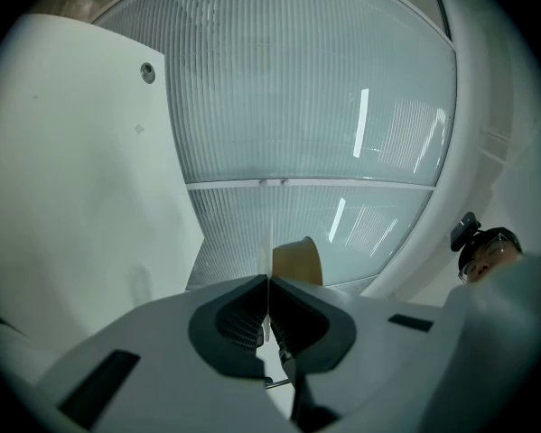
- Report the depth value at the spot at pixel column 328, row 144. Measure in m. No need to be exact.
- approximately 0.52 m
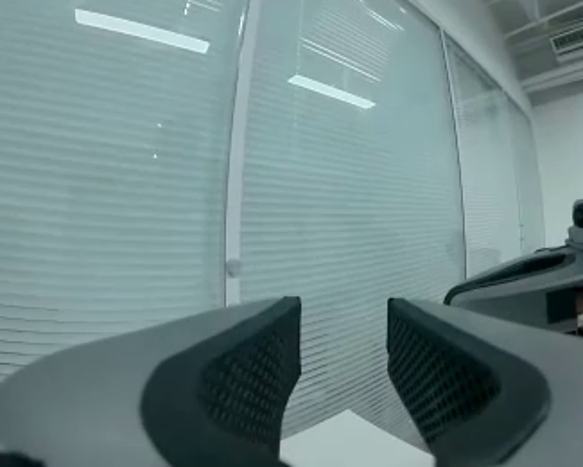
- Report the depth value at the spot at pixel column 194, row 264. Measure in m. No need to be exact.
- approximately 0.59 m
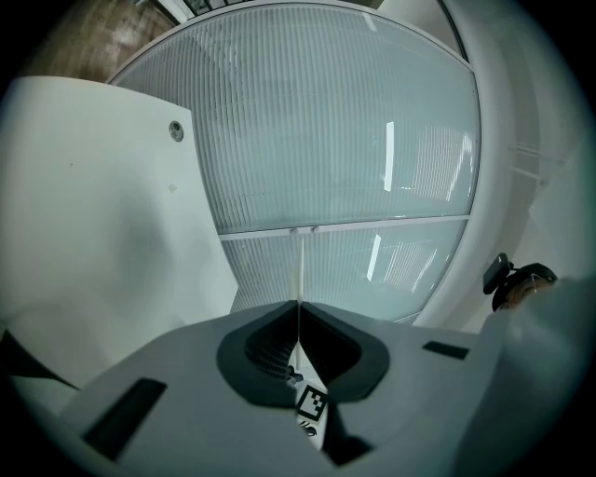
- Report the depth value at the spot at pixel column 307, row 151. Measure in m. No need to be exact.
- approximately 0.50 m
